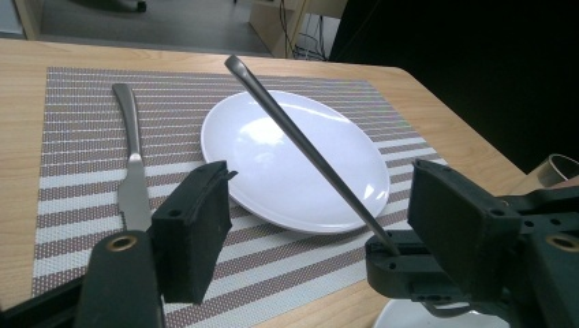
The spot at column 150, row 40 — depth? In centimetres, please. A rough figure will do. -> 150 cm
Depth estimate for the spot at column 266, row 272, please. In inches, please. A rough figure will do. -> 9 in
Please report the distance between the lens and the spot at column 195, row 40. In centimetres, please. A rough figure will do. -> 165 cm
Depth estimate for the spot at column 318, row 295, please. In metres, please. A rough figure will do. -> 0.22 m
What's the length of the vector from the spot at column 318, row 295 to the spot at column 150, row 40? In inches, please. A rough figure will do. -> 65 in
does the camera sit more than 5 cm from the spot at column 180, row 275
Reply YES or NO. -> YES
